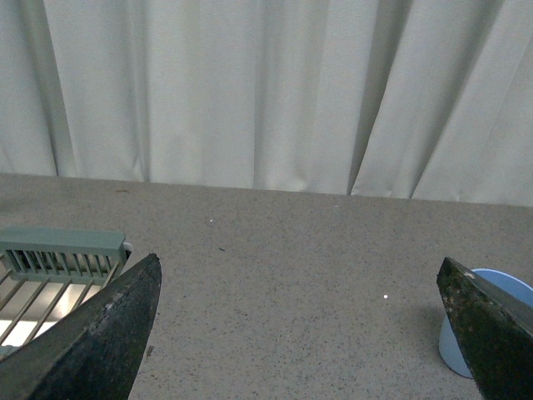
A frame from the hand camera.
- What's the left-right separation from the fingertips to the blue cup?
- It comes to 24.4cm to the right.
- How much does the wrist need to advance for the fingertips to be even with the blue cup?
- Estimated 18.3cm.
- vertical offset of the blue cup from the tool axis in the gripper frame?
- About 17.6cm down.
